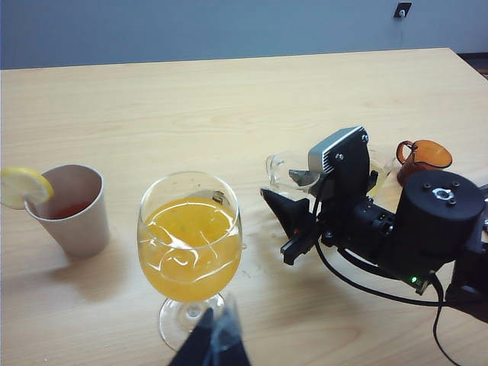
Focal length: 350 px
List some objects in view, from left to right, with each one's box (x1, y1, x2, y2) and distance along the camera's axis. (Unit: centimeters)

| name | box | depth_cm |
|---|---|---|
| lemon slice | [1, 167, 53, 209] | 33.6 |
| pinkish paper cup | [25, 165, 110, 257] | 33.8 |
| wine glass | [137, 172, 242, 350] | 25.1 |
| amber glass mug | [396, 140, 452, 186] | 52.3 |

